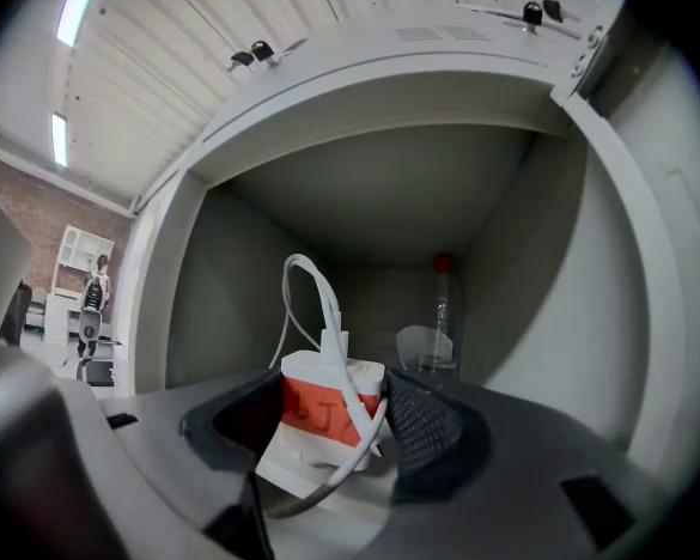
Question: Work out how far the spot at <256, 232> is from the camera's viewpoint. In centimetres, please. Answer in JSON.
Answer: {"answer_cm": 22.2}

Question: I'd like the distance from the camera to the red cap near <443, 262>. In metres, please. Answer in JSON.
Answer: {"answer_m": 0.297}

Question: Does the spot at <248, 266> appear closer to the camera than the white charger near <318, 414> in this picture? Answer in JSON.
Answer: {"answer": false}

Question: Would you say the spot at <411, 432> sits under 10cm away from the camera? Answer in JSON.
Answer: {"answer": true}

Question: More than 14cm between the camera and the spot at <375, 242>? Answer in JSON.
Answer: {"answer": true}

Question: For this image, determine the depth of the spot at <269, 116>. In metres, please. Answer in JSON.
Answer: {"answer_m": 0.074}

